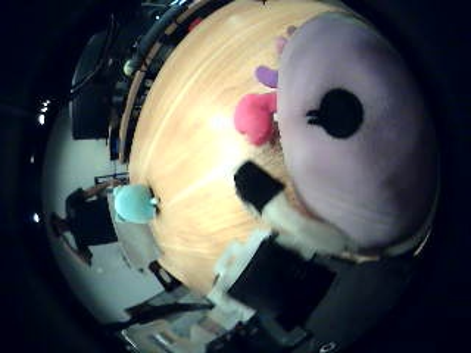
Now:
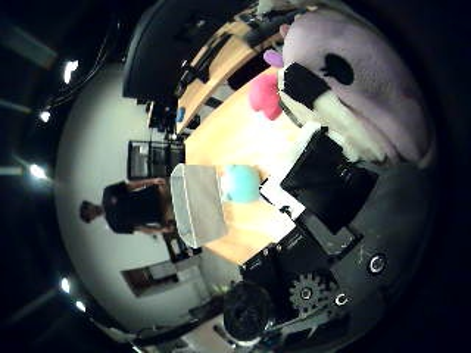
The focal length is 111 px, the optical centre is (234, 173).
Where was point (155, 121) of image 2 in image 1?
[114, 151]
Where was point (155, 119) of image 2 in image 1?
[113, 150]
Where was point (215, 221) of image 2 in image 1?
[146, 243]
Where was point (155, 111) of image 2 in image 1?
[112, 143]
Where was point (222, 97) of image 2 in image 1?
hidden
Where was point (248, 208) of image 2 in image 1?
[159, 226]
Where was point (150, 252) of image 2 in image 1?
[144, 286]
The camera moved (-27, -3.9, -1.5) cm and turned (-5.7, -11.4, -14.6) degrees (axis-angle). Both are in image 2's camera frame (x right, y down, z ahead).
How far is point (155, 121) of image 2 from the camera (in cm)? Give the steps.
Same point in image 1: (114, 151)
Lens distortion: too large to triangulate
Depth by eye ≈ 208.9 cm
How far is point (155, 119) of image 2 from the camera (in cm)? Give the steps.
Same point in image 1: (113, 150)
Lens distortion: too large to triangulate
Depth by eye ≈ 206.3 cm
